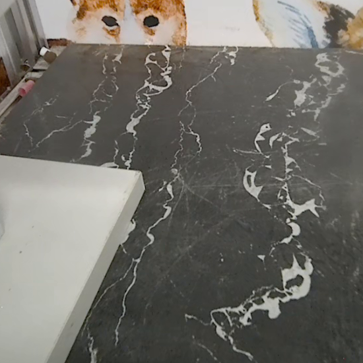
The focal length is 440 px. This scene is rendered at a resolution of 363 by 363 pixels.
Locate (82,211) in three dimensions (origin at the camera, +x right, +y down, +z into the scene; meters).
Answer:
(-0.058, 0.016, 0.272)

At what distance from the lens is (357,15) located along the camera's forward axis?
424 mm

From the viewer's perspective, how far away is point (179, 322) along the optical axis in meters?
0.227

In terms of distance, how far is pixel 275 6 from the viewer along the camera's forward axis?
434 mm

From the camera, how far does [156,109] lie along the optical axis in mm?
371

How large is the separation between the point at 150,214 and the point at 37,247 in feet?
0.226

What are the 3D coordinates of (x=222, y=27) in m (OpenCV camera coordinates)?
(0.044, -0.153, 0.460)

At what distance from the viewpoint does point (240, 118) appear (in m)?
0.351

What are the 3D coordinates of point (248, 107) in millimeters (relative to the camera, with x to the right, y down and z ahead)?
(56, -58, 360)

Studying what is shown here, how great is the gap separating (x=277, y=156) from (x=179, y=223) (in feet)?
0.292

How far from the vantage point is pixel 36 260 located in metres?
0.246

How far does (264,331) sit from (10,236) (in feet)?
0.489

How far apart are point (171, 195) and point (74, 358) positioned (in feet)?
0.373

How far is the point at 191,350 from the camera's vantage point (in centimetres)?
21.4

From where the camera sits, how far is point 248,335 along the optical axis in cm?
21.7

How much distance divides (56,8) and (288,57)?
25.6 cm

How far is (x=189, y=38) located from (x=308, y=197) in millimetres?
262

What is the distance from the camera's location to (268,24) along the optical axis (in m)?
0.447
